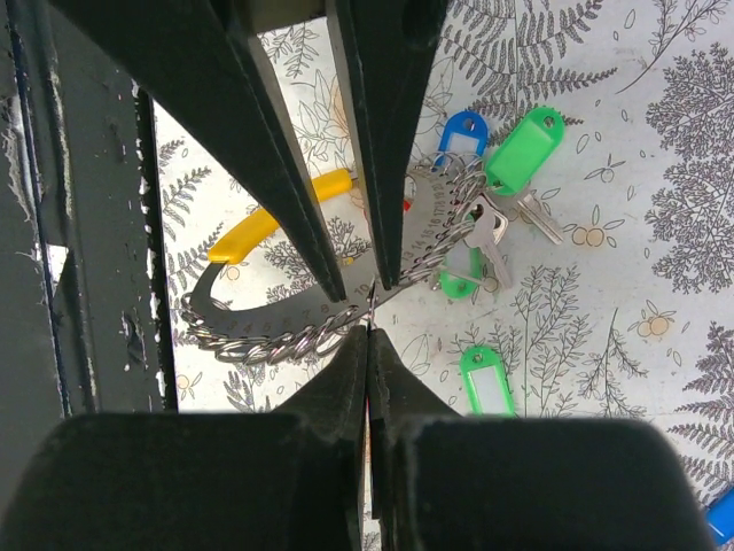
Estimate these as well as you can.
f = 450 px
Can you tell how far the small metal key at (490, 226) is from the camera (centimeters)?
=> Close to 23.2 centimeters.
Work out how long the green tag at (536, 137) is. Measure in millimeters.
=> Maybe 46 millimeters.
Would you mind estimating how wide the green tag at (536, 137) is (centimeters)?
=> About 2.1 centimeters.
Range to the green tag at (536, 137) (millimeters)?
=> About 216 millimeters.
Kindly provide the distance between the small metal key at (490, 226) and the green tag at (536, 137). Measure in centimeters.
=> Straight line: 4.8 centimeters.
